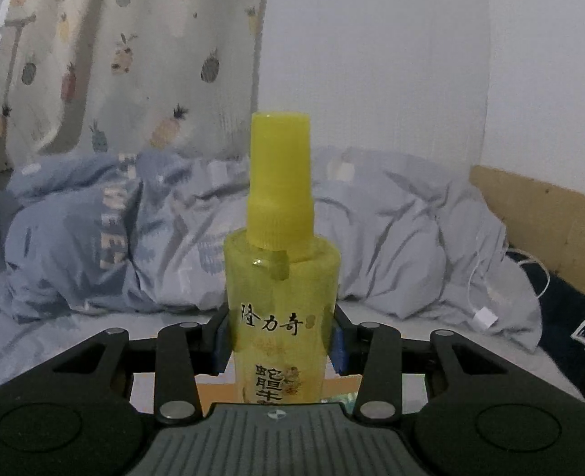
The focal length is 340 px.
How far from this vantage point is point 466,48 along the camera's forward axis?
1.20 metres

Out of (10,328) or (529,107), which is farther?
(529,107)

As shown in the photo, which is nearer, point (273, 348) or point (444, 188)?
point (273, 348)

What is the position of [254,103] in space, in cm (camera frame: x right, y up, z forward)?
(-13.1, 47.8, 113.5)

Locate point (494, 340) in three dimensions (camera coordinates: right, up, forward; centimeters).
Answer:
(50.5, -25.6, 70.7)

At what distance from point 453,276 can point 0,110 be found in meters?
1.72

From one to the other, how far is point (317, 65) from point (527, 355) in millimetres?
1147

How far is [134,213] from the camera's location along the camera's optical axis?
744 millimetres

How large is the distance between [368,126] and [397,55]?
333mm

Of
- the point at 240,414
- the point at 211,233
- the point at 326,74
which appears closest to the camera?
the point at 240,414

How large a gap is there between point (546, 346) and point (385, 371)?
2.908 ft

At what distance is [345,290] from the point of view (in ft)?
2.67

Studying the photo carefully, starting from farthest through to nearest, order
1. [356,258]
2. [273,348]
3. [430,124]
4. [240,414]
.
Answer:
[430,124], [356,258], [273,348], [240,414]

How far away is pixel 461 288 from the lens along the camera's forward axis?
85.3cm

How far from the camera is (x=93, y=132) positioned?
1.03 m

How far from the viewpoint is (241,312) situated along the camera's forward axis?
11.5 centimetres

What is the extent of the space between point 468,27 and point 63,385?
5.614 feet

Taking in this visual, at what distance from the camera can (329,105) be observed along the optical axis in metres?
1.18

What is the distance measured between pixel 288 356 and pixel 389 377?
48 millimetres

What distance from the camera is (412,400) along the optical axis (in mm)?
510

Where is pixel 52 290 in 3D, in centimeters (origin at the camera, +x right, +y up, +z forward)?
(-47.5, -10.8, 54.4)

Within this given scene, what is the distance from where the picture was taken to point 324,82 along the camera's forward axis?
115.7cm
